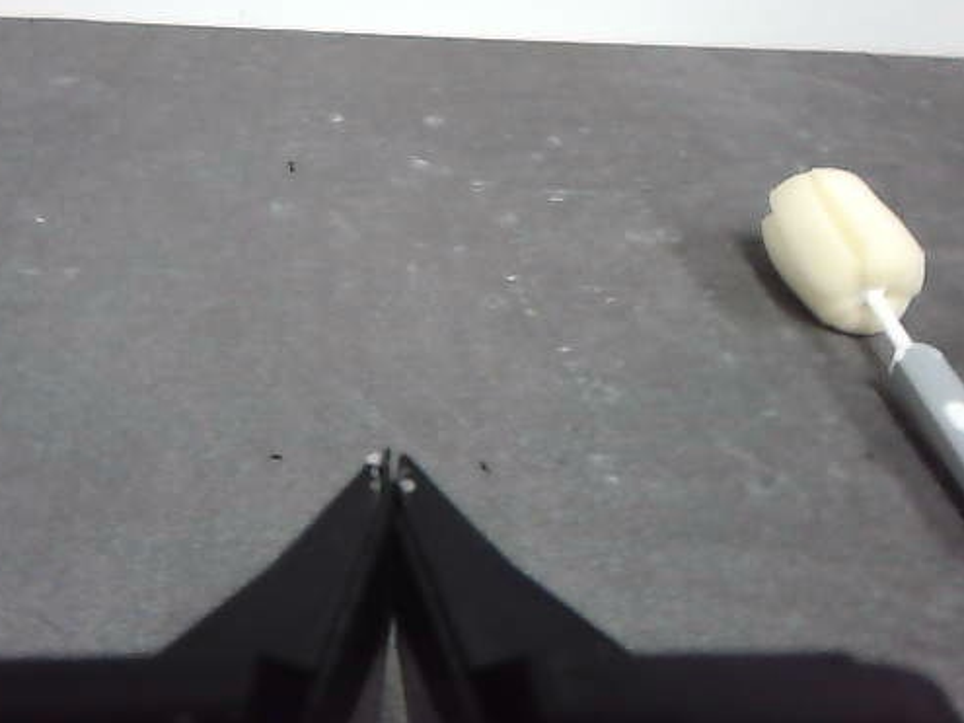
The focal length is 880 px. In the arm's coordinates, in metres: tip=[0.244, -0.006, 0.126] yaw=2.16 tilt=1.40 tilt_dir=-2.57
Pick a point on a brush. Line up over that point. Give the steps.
Brush: pixel (902, 343)
Spot straight below the gripper: below the picture
Error right in the picture ~ 0.212 m
Error up in the picture ~ 0.207 m
Picture right, in the arm's axes = (cos(yaw), sin(yaw)) = (cos(2.16), sin(2.16)) = (-0.556, 0.831)
Picture up, in the arm's axes = (-sin(yaw), cos(yaw)) = (-0.831, -0.556)
Move = error right * picture right + error up * picture up = 0.212 * (-0.556, 0.831) + 0.207 * (-0.831, -0.556) = (-0.290, 0.061) m
Target = tip + move = (0.244, -0.006) + (-0.290, 0.061) = (-0.046, 0.055) m
Distance to move = sqrt((-0.290)**2 + 0.061**2) = 0.296 m
Already lined up (within 0.02 m)? 0.296 >= 0.02, so no
